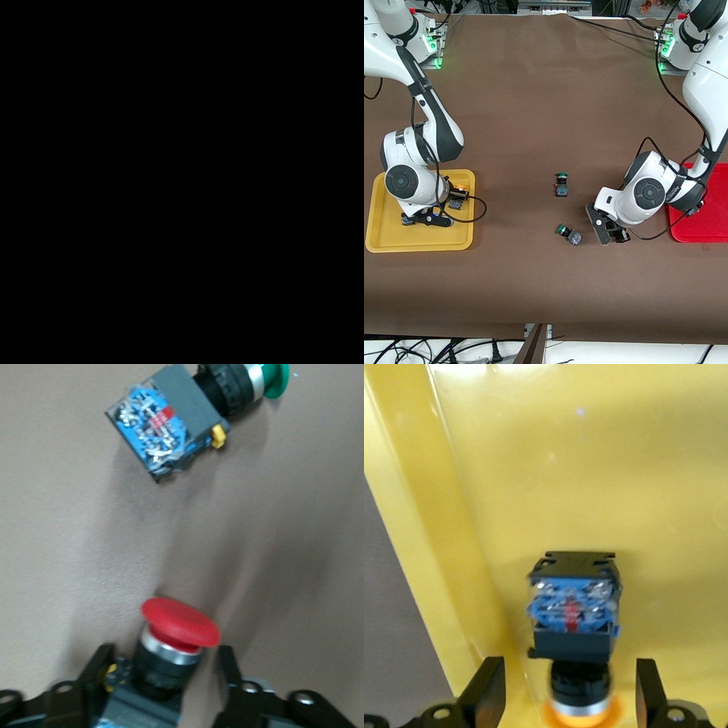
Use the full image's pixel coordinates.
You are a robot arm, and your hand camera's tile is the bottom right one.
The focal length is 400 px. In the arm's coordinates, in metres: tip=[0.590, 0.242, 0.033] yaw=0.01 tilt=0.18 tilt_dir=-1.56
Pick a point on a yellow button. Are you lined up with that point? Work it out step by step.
Yellow button: at (574, 626)
Spot straight below the gripper: (573, 667)
Error right in the image: about 0.000 m
Error up in the image: about 0.020 m
Image right, in the arm's axes = (cos(yaw), sin(yaw)) = (cos(0.01), sin(0.01)) = (1.000, 0.010)
Image up, in the arm's axes = (-sin(yaw), cos(yaw)) = (-0.010, 1.000)
Move = error right * image right + error up * image up = 0.000 * (1.000, 0.010) + 0.020 * (-0.010, 1.000) = (0.000, 0.020) m
New position = tip + move = (0.590, 0.242) + (0.000, 0.020) = (0.590, 0.262) m
Distance to move = sqrt(0.000^2 + 0.020^2) = 0.02000 m
Lined up (within 0.02 m)? 0.02000 >= 0.02, so no
